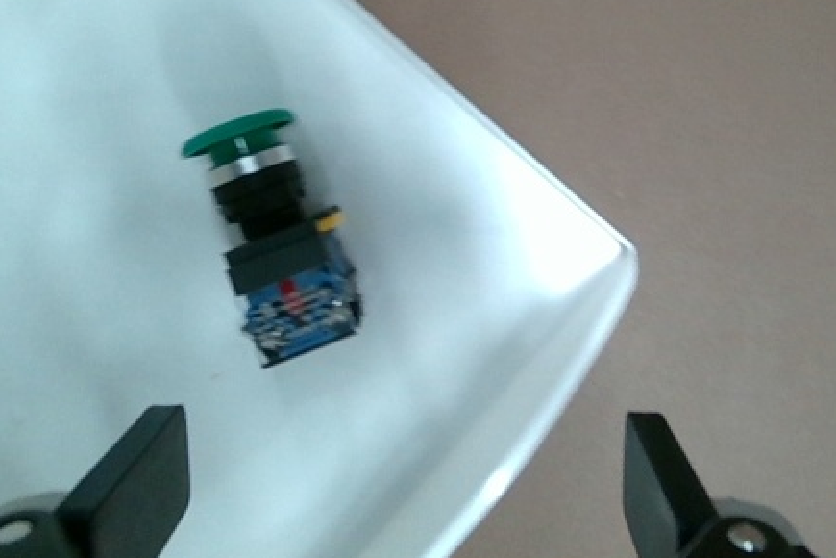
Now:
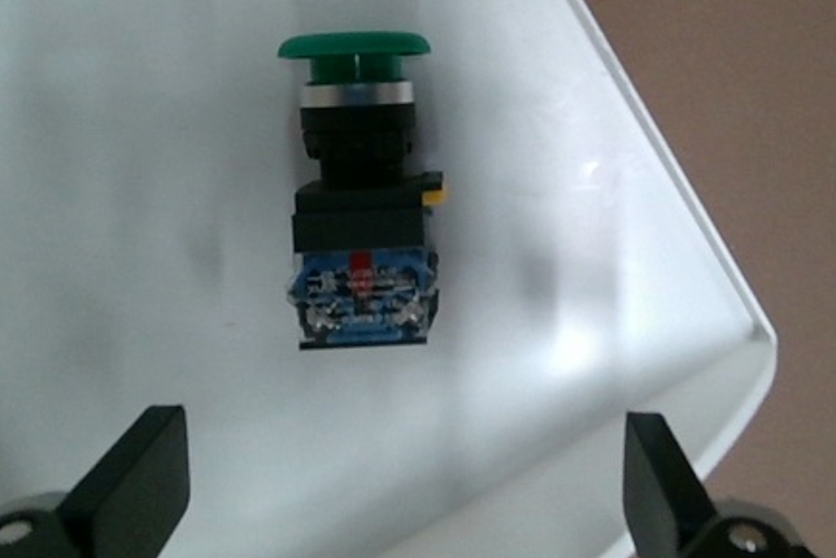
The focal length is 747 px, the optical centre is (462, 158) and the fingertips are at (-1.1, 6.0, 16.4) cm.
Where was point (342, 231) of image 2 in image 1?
[267, 270]
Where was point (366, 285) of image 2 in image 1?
[297, 304]
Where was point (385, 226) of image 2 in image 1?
[296, 255]
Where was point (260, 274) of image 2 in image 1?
[223, 327]
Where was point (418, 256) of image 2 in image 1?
[328, 270]
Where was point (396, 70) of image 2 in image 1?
[273, 139]
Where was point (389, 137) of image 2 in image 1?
[279, 189]
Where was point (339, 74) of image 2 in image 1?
[230, 155]
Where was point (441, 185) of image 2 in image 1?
[334, 213]
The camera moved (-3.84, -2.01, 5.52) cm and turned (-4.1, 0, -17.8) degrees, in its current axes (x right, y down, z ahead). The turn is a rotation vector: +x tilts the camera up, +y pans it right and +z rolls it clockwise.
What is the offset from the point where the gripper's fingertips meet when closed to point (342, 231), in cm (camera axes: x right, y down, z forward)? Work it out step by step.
In image 1: (267, 270)
Lens distortion: small
With the camera's turn undone = (267, 270) rotated by (4.1, 0, 17.8) degrees = (251, 152)
Shift in x = 251 - 342 = -91 px
Pixels from centre = 251 - 462 = -211 px
Depth = (focal length * move right - pixels from centre * move ahead) / shift = (747 * (-3.84) - (-211) * 5.52) / (-91) = (-2868.48 - (-1164.72)) / (-91) = -1703.76 / (-91) = 18.7 cm
Right of the camera = (x - centre x) * depth / focal length = (342 - 462) * 18.7 / 747 = -3.0 cm
Down from the camera = (y - centre y) * depth / focal length = (231 - 158) * 18.7 / 747 = 1.8 cm
From the fingertips = (right, down, depth) - fingertips = (-3.0, 1.8, 18.7) - (-1.1, 6.0, 16.4) = (-1.9, -4.2, 2.3) cm
If I closed now, would that point be between the fingertips? no
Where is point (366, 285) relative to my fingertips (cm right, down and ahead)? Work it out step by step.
In image 1: (297, 304)
Lens distortion: small
With the camera's turn undone = (297, 304) rotated by (4.1, 0, 17.8) degrees = (270, 193)
Shift in x = 270 - 366 = -96 px
Pixels from centre = 270 - 462 = -192 px
Depth = (focal length * move right - pixels from centre * move ahead) / shift = (747 * (-3.84) - (-192) * 5.52) / (-96) = (-2868.48 - (-1059.84)) / (-96) = -1808.64 / (-96) = 18.8 cm
Right of the camera = (x - centre x) * depth / focal length = (366 - 462) * 18.8 / 747 = -2.4 cm
Down from the camera = (y - centre y) * depth / focal length = (285 - 158) * 18.8 / 747 = 3.2 cm
From the fingertips = (right, down, depth) - fingertips = (-2.4, 3.2, 18.8) - (-1.1, 6.0, 16.4) = (-1.3, -2.8, 2.4) cm
If I closed now, would that point be between the fingertips? no
